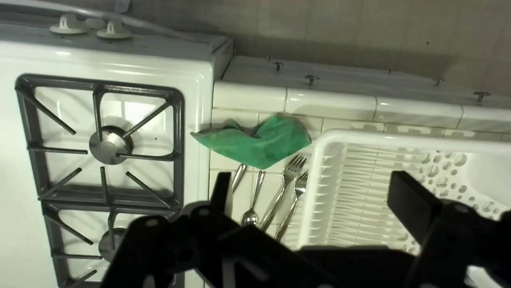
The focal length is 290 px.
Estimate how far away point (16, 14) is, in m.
0.584
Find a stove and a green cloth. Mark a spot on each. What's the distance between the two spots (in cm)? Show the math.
Stove: at (196, 120), depth ≈ 49.6 cm
Green cloth: at (259, 144), depth ≈ 47.6 cm
Offset in the image plane ≈ 11.5 cm
Depth offset = 49.6 - 47.6 = 2.0 cm
Distance = sqrt(offset in the image plane^2 + depth offset^2) = sqrt(11.5^2 + 2.0^2) = 11.7 cm
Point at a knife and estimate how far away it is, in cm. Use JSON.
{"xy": [238, 178], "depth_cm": 53.5}
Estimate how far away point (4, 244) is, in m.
0.598
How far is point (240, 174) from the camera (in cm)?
53.2
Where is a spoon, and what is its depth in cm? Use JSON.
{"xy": [250, 217], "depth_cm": 56.1}
